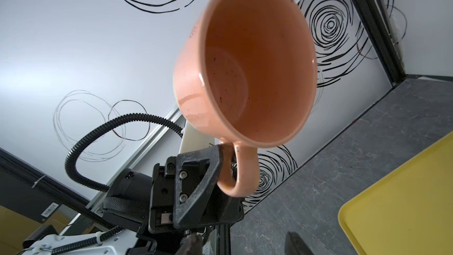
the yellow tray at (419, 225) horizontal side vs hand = right
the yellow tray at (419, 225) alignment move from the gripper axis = right: 0.288 metres and down: 0.152 metres
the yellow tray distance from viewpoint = 0.282 metres
